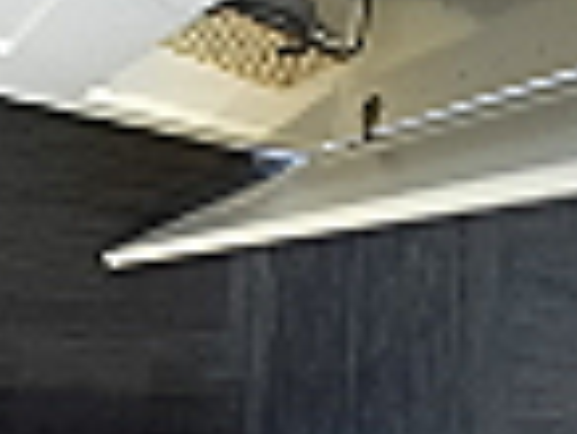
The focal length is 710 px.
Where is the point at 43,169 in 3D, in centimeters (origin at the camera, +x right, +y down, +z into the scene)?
(-31.8, -6.3, 100.7)

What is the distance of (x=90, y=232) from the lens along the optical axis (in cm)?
102.8

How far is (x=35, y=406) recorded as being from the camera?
96.1 centimetres

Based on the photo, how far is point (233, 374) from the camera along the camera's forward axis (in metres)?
1.11

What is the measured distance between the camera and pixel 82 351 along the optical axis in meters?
1.00

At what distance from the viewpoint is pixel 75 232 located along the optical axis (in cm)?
101.6

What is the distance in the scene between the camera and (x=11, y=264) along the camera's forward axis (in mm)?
970

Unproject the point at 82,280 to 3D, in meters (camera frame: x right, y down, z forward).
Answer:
(-0.270, 0.085, 1.014)

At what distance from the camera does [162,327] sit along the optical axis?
1.06 m

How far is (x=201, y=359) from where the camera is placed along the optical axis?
1.09m

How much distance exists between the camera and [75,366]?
3.252 ft
